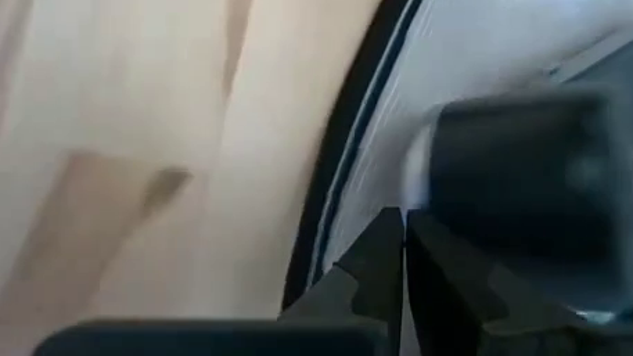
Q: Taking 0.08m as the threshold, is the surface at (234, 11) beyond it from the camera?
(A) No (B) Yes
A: B
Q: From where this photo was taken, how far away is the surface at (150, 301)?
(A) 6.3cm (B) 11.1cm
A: B
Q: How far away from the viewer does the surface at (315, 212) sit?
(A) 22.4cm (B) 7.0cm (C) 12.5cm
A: C
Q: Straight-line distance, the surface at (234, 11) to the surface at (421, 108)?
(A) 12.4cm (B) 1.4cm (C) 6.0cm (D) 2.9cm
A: C
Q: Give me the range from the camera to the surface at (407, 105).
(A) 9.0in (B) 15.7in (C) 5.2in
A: C
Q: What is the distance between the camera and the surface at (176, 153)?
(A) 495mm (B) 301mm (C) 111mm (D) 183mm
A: C
